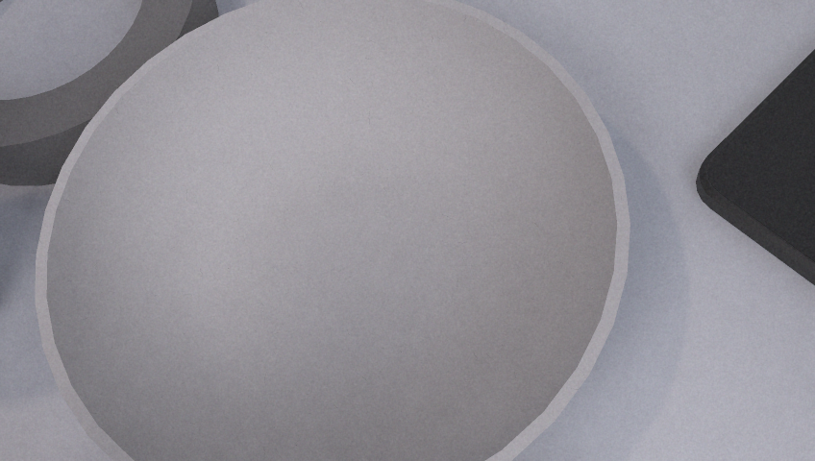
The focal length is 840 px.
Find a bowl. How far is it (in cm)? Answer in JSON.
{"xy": [333, 241], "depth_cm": 24.3}
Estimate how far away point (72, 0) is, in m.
0.302
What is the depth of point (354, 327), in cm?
23.1
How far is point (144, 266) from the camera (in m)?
0.233
